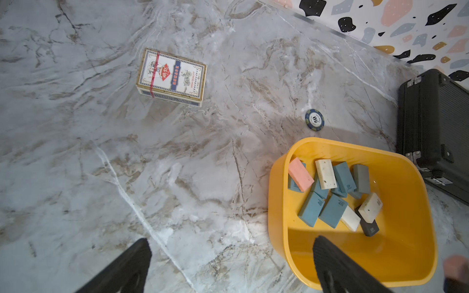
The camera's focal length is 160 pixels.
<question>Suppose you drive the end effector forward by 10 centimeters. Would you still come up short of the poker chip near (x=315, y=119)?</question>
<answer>yes</answer>
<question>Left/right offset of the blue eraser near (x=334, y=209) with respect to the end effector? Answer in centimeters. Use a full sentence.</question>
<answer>To line the gripper up with the blue eraser near (x=334, y=209), it needs to move 16.0 centimeters to the right.</answer>
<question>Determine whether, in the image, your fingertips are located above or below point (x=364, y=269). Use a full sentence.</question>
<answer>In the image, the fingertips are above point (x=364, y=269).</answer>
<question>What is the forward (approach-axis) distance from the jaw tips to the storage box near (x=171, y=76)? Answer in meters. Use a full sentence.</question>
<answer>To be level with the storage box near (x=171, y=76), the gripper must still advance 0.190 meters.</answer>
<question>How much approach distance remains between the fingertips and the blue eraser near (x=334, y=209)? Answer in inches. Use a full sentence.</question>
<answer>In the gripper's forward direction, the gap from the tips to the blue eraser near (x=334, y=209) measures 5.1 inches.</answer>
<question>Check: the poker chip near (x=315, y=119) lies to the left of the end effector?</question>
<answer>no</answer>
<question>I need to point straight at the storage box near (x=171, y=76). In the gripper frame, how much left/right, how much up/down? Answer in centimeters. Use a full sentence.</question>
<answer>The alignment correction needed for the storage box near (x=171, y=76) in gripper coordinates is 8.5 centimeters to the left and 7.2 centimeters up.</answer>
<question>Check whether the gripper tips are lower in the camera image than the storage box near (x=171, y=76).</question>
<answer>Yes.</answer>
